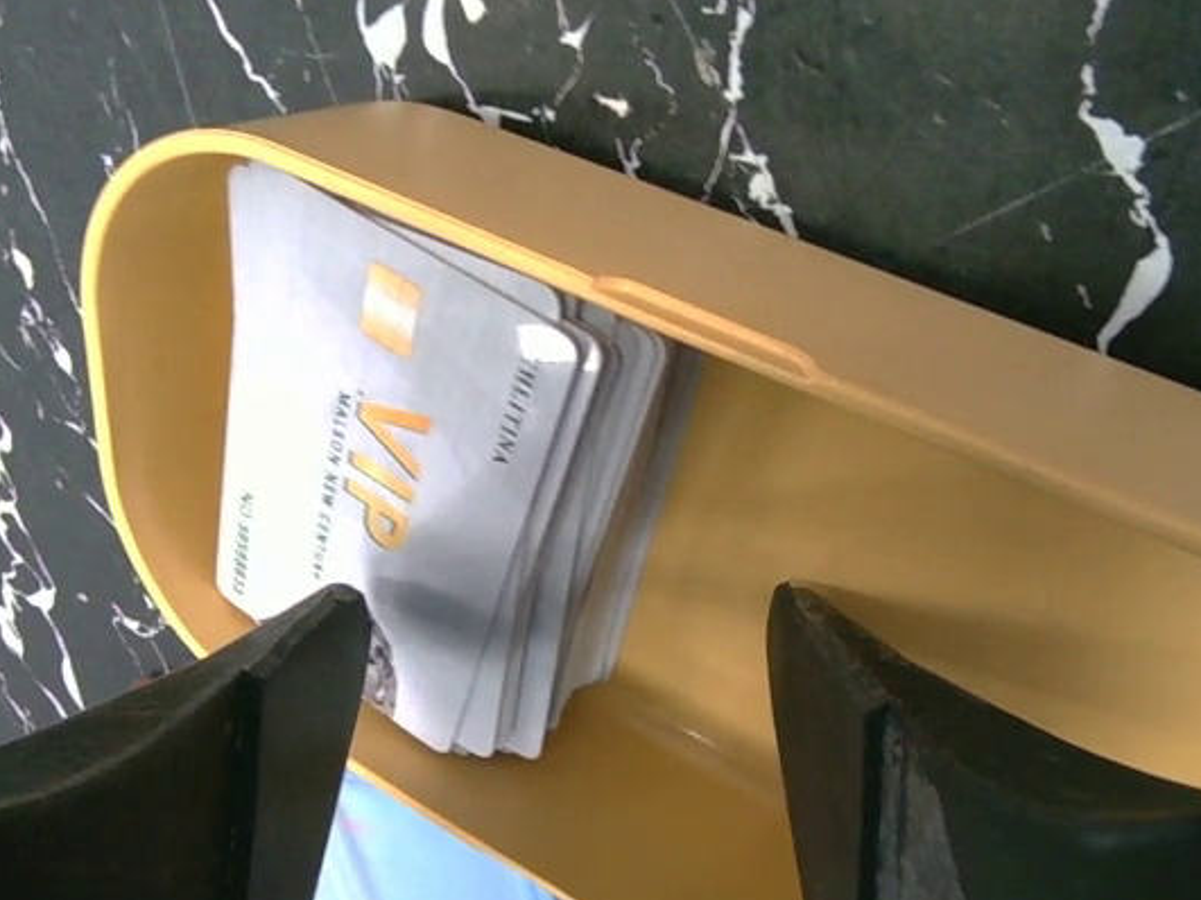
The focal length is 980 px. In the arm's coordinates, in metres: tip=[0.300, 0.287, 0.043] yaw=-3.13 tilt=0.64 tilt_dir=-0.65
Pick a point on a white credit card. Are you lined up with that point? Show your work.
White credit card: at (401, 378)
Going straight down, the gripper lands at: (560, 607)
Offset right in the picture: about -0.019 m
Offset up in the picture: about 0.036 m
Picture right, in the arm's axes = (cos(yaw), sin(yaw)) = (cos(-3.13), sin(-3.13)) = (-1.000, -0.012)
Picture up, in the arm's axes = (-sin(yaw), cos(yaw)) = (0.012, -1.000)
Move = offset right * picture right + offset up * picture up = -0.019 * (-1.000, -0.012) + 0.036 * (0.012, -1.000) = (0.019, -0.036) m
Goal = tip + move = (0.300, 0.287) + (0.019, -0.036) = (0.319, 0.251) m
Length of the move = sqrt(0.019^2 + (-0.036)^2) = 0.041 m
Lined up (within 0.02 m)? 0.041 >= 0.02, so no
